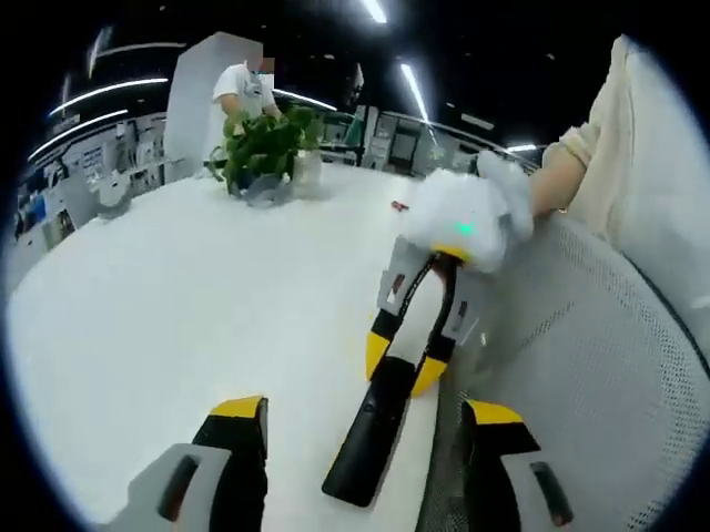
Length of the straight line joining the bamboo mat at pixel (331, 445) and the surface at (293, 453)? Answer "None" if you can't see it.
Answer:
None
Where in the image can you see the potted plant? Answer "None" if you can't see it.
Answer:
(264, 149)
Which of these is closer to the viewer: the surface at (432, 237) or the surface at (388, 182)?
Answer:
It looks like the surface at (432, 237) is nearer.
